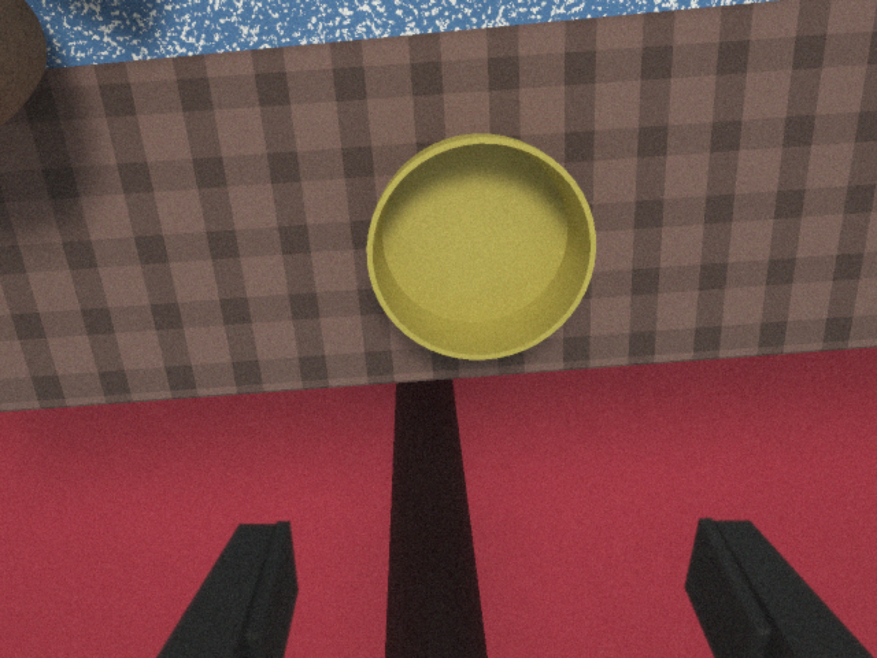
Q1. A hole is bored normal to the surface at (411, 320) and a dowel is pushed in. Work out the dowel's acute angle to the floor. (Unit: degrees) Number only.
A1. 4

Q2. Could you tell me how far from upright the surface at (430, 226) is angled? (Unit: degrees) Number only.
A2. 90

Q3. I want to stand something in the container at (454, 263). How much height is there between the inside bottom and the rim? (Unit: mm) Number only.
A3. 31

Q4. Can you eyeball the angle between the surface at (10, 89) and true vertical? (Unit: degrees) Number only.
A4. 8

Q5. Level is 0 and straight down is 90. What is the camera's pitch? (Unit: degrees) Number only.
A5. 68

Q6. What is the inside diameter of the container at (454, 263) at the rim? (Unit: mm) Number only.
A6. 89

